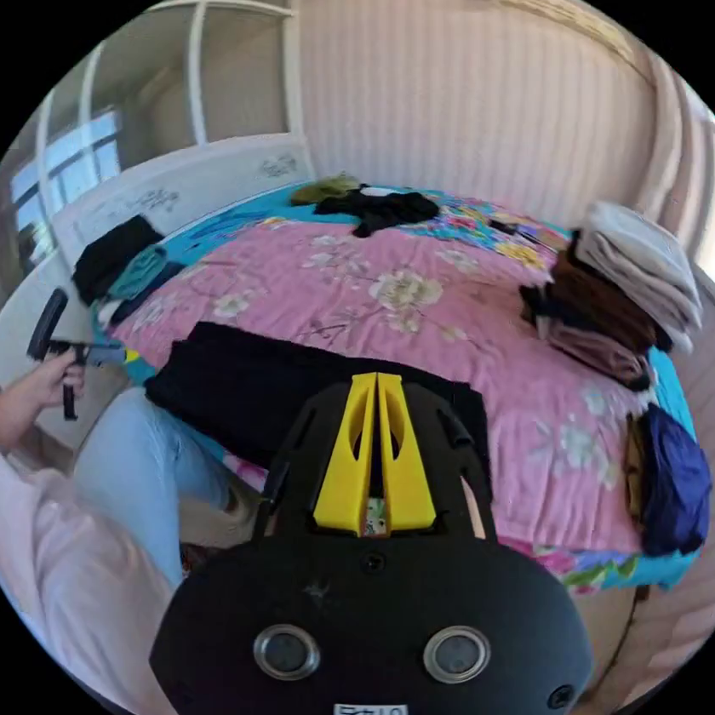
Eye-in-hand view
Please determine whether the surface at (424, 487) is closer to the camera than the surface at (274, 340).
Yes.
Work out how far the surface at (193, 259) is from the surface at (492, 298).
105.2 cm.
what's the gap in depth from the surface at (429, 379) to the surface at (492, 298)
17.5 cm.
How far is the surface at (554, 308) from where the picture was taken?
39.5 cm.
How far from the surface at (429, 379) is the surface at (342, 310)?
24.5 cm.
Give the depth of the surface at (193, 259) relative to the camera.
78.9 cm.
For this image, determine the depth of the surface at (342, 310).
50.1 cm.
